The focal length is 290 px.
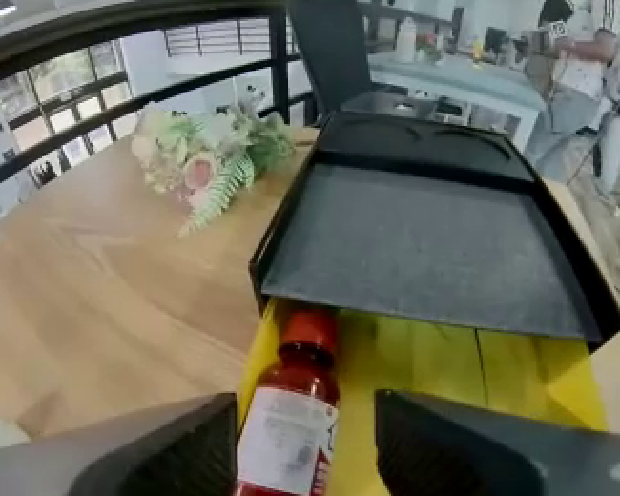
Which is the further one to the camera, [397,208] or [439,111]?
[439,111]

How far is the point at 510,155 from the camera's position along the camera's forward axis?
241 mm

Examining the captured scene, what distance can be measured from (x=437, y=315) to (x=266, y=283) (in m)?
0.091

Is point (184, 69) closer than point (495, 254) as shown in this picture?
No

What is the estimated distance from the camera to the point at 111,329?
0.660 ft

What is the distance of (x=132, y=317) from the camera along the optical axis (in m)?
0.209

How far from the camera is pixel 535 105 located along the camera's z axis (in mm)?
827

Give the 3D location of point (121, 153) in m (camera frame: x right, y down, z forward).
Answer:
(-0.338, -0.172, 0.451)

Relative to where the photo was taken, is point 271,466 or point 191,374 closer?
point 271,466

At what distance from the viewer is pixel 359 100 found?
92.9 centimetres

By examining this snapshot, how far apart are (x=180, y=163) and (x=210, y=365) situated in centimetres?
19.8

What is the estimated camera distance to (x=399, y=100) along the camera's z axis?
3.320ft

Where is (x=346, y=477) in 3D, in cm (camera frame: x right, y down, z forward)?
(2.0, 12.4, 12.8)

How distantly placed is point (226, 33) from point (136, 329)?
753.5 cm

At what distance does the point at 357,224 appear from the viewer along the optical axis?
0.187m

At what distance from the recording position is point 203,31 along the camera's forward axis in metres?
5.714

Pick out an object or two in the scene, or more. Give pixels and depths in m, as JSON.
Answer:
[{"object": "small bottle", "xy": [285, 424], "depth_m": 0.115}, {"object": "yellow box", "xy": [481, 371], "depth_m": 0.164}]

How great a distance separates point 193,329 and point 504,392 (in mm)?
221
